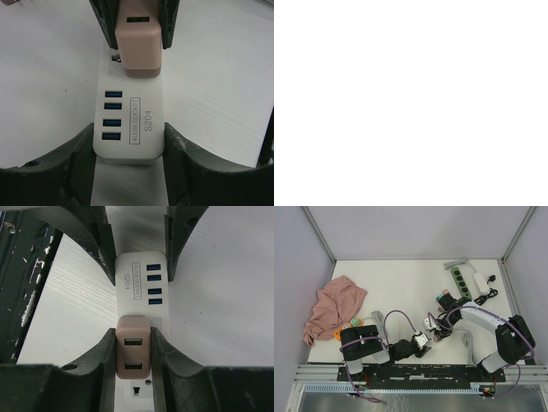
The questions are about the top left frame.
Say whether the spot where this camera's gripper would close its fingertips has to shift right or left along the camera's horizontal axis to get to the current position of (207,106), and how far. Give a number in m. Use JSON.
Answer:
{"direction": "right", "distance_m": 0.068}

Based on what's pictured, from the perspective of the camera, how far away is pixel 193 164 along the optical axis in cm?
7.5

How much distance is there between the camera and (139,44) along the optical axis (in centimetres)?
10.3

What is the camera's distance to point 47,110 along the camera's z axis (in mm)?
163

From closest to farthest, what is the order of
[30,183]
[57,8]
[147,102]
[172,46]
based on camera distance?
[30,183], [147,102], [172,46], [57,8]

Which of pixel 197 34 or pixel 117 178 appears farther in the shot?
pixel 197 34

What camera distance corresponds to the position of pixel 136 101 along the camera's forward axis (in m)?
0.133

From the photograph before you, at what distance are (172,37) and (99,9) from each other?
42 mm

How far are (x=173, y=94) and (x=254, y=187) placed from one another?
0.428ft

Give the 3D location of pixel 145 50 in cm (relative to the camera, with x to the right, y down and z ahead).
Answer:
(0.5, -3.0, 10.7)

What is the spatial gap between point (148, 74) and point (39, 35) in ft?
0.457

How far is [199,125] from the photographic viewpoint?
0.159 metres

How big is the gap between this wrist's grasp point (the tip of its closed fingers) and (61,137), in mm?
59

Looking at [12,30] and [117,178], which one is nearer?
[117,178]

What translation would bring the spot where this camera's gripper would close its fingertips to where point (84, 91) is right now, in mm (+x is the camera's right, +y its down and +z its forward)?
(-44, -30, 22)

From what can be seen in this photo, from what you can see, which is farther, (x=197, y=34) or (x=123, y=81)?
(x=197, y=34)

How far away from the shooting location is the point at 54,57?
7.31 inches

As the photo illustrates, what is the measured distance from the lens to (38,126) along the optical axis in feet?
0.517

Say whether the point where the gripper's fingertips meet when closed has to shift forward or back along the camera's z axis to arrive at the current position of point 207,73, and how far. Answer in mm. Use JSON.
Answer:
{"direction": "forward", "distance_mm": 30}

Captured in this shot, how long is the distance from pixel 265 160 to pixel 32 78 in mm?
217

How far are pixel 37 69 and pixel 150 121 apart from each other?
0.421 ft

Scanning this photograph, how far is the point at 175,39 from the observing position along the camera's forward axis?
0.195 m

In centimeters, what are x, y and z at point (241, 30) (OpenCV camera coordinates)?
(11.3, -7.8, 20.0)

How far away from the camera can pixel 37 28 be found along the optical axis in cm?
20.1

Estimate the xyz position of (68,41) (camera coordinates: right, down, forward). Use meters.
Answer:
(-0.072, -0.065, 0.194)

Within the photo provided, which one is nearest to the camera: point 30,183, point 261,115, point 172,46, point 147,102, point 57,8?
point 30,183

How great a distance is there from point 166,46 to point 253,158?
11.5 cm
